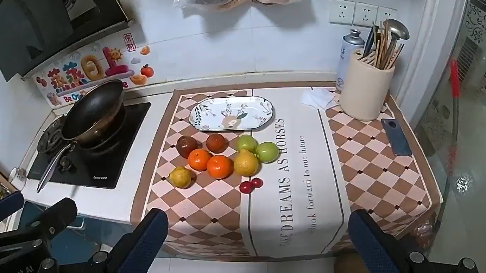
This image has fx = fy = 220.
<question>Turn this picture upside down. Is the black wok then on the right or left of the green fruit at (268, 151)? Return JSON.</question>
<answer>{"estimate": "right"}</answer>
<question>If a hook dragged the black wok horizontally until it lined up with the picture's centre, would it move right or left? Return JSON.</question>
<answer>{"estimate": "right"}</answer>
